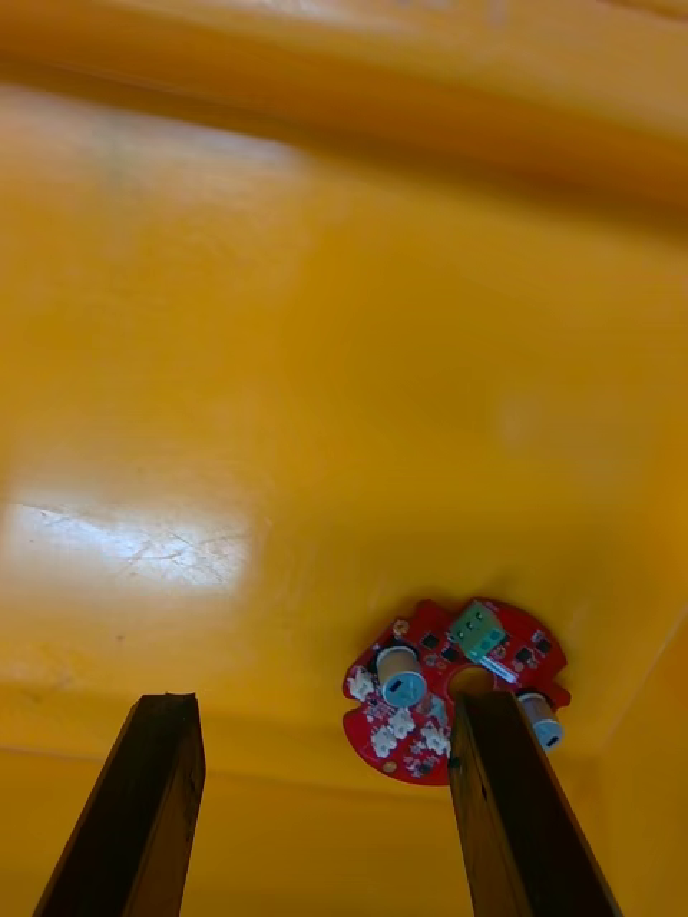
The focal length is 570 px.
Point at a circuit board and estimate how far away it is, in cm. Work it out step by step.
Location: (516, 651)
Endpoints: (353, 744), (539, 623)
Size in pixels = √((539 − 353)² + (744 − 623)²) = 222 px
Actual size ≈ 8.8 cm
Distance = focal length × actual size / size in pixels = 570 × 8.8 / 222 = 22.6 cm
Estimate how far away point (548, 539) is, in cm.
20.3
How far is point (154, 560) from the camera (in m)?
0.20
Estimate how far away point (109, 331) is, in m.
0.17
